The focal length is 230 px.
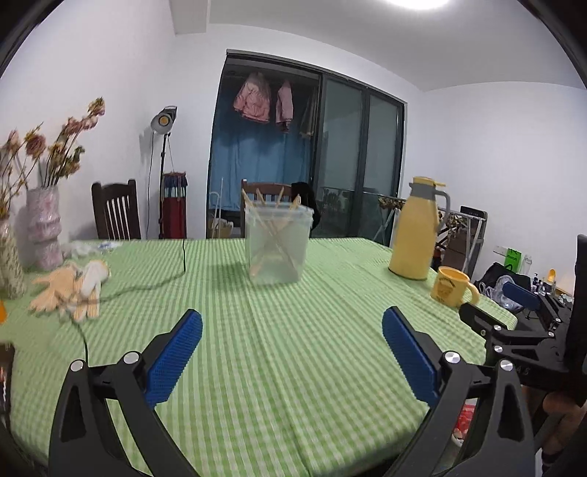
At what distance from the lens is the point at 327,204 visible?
8.445 feet

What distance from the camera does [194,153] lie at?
1.752m

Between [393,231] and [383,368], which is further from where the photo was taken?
[393,231]

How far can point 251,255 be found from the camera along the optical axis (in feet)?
1.627

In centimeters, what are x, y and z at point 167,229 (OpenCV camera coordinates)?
(-101.2, -14.3, 165.2)

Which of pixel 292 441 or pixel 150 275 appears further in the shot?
pixel 150 275

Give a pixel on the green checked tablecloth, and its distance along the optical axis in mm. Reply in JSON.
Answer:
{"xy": [294, 367], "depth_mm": 277}

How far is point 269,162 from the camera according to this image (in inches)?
127.95

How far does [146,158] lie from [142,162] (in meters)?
0.052

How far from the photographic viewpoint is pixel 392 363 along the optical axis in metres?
0.284

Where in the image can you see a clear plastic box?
(278,244)

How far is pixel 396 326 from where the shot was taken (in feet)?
0.319

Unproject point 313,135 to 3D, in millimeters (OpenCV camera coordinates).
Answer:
(251, -1226, 2247)

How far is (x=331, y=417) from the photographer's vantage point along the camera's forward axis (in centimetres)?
19.9

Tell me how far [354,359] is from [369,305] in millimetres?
181

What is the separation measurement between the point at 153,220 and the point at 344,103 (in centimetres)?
236.5

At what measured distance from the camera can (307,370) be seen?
0.900ft

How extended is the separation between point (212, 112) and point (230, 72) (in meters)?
1.062
